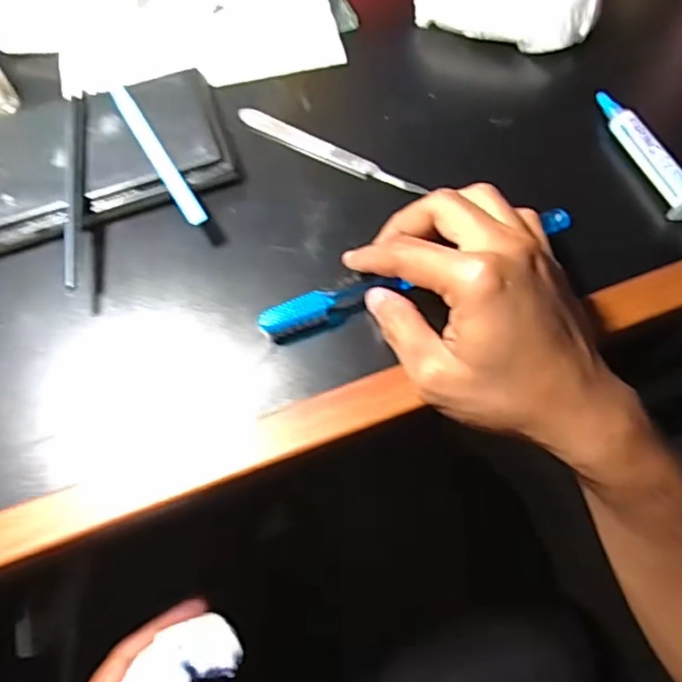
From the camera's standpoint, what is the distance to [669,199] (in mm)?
351

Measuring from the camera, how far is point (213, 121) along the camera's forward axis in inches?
15.07

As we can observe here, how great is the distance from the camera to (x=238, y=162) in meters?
0.379

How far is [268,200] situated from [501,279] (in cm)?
16.6

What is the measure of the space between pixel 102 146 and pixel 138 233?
0.189ft

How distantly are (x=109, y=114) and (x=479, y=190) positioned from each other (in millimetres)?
232

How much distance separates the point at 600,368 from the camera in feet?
0.937

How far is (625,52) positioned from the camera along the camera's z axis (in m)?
0.592

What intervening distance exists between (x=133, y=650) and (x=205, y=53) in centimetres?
37.0

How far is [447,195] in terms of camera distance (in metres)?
0.311

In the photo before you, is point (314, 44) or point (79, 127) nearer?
point (79, 127)

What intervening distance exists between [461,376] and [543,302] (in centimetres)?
5.1

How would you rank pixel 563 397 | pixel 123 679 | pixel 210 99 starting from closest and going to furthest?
pixel 563 397 < pixel 123 679 < pixel 210 99

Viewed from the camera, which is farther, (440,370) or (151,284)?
(151,284)

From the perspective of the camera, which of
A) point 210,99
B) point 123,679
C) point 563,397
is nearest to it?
point 563,397

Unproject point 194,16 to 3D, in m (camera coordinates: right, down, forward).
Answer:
(-0.104, -0.230, 0.423)

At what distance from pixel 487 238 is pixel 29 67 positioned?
34.5 centimetres

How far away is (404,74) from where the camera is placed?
448mm

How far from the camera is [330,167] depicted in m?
0.378

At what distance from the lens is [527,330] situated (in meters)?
0.273

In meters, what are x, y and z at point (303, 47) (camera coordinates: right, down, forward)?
(-0.027, -0.209, 0.424)

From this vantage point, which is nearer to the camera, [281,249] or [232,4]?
[281,249]

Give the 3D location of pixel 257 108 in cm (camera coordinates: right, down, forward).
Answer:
(-5.5, -15.3, 39.7)
